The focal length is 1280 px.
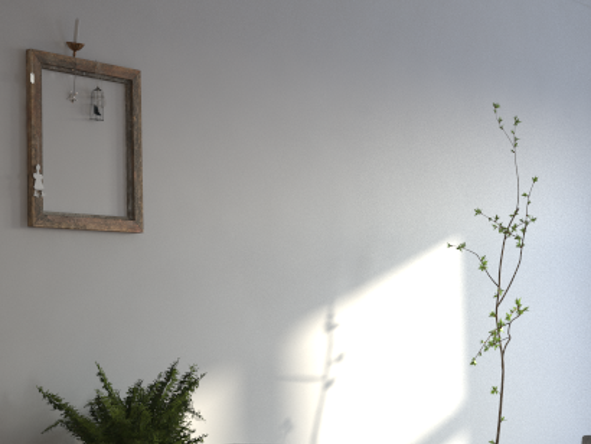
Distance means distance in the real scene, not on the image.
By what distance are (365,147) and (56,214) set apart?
1.45 metres

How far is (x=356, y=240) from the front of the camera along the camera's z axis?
4.50 meters

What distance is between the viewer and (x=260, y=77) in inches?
164

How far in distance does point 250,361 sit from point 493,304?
4.98ft

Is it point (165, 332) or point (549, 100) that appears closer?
point (165, 332)

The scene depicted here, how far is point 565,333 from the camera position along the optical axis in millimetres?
5666

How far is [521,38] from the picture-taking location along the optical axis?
18.2 ft

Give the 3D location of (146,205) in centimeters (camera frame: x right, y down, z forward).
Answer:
(-43, -5, 373)

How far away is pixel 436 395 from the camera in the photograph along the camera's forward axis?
4.82 meters

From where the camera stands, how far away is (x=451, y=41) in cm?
509

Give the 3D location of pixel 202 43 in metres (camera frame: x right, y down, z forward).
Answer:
(-0.28, -0.55, 3.96)

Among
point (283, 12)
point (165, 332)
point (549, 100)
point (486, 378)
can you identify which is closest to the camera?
point (165, 332)

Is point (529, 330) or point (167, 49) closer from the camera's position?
point (167, 49)

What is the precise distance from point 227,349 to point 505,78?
6.86 ft

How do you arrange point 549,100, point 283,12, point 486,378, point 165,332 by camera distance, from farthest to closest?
point 549,100, point 486,378, point 283,12, point 165,332

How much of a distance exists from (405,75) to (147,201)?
146 cm

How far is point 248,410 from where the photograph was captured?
400cm

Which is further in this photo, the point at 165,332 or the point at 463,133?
the point at 463,133

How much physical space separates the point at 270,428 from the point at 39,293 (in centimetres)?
100

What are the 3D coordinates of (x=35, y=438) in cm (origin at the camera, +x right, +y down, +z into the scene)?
(-67, 56, 336)

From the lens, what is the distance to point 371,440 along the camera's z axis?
14.7 feet

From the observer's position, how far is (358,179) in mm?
4531

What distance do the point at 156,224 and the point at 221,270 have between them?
0.30 metres
